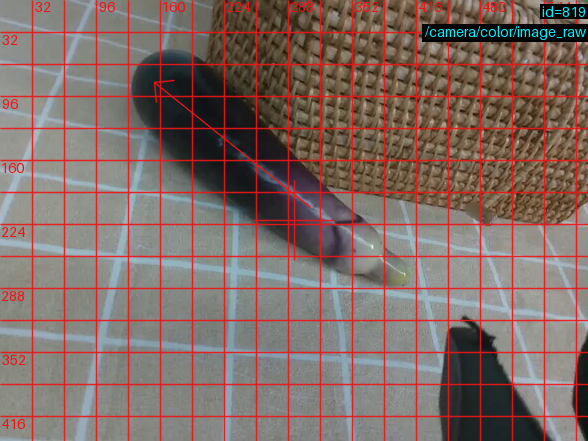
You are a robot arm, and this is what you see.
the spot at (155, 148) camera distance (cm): 29.4
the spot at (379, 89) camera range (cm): 25.7
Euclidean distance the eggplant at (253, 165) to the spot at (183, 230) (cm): 4.5
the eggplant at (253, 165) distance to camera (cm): 25.6
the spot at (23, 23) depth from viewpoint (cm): 33.2
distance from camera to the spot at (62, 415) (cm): 18.8
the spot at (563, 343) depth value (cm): 28.5
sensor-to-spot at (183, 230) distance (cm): 26.0
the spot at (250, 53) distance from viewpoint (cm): 27.3
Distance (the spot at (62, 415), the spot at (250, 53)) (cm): 17.8
